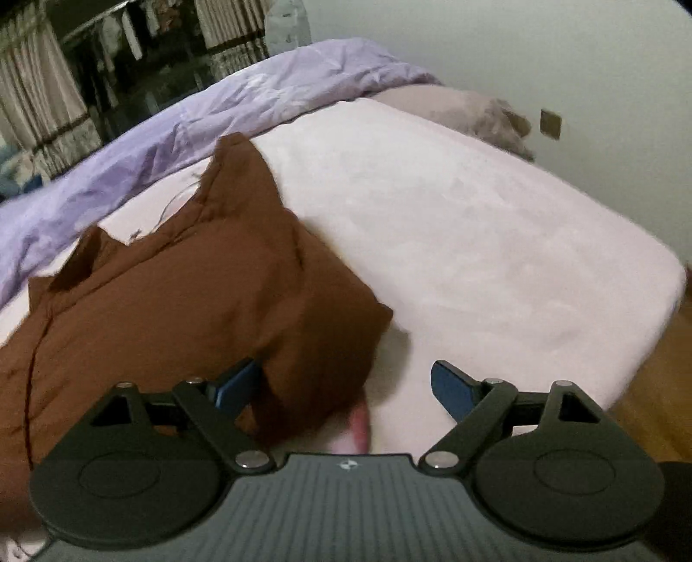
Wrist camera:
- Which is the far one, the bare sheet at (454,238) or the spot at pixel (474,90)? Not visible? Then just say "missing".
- the spot at pixel (474,90)
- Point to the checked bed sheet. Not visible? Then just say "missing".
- missing
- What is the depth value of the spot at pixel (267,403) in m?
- 0.134 meters
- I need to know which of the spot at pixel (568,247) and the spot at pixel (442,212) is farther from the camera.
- the spot at pixel (442,212)
